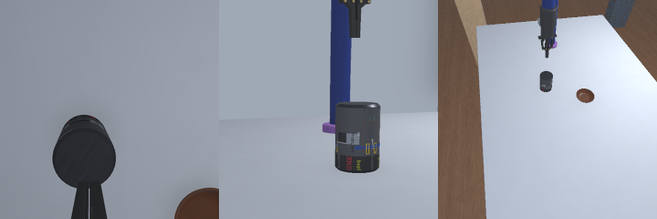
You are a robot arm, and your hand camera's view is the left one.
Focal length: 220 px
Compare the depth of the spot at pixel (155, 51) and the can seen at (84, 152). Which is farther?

The spot at pixel (155, 51).

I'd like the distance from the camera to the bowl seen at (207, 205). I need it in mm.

396 millimeters.

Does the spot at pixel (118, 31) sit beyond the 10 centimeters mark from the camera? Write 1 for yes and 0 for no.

1

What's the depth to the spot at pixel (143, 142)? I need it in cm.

37.3 centimeters.

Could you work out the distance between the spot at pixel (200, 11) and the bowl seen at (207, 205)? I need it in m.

0.320 meters.

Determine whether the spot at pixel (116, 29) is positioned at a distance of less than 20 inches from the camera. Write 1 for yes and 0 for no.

1

